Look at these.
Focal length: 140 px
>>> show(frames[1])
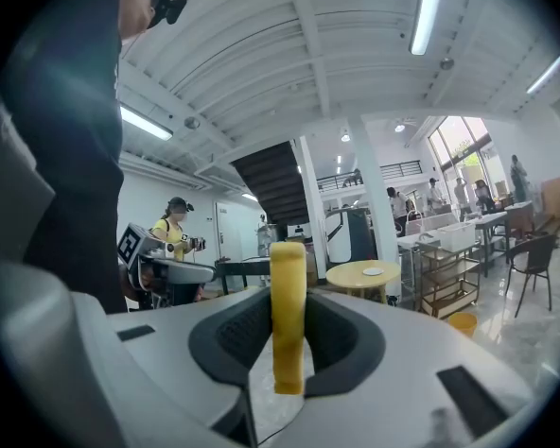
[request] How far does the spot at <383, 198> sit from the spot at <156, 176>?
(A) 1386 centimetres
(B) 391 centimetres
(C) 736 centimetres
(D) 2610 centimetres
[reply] B
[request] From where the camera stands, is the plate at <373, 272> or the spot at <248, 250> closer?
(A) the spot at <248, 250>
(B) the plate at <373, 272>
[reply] B
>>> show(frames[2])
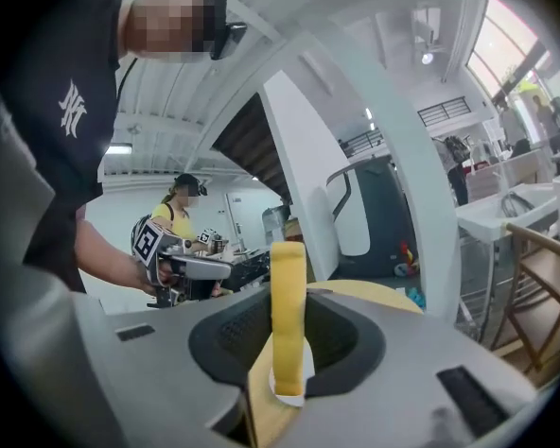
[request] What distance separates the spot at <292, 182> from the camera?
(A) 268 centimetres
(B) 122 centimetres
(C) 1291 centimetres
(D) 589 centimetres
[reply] B
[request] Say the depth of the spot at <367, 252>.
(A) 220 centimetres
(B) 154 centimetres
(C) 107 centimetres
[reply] C
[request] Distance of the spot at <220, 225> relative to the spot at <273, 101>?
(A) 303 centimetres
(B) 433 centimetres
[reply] A
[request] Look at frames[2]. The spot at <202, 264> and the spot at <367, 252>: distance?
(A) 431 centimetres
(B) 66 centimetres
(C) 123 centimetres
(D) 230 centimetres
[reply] C
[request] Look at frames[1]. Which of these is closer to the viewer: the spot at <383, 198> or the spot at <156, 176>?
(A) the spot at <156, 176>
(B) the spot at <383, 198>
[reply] B
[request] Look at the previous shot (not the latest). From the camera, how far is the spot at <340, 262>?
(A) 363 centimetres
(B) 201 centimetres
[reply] B
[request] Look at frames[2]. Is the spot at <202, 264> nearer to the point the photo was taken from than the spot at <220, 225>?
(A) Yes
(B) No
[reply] A
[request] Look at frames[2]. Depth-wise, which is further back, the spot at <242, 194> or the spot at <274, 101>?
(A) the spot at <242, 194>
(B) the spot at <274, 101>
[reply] A
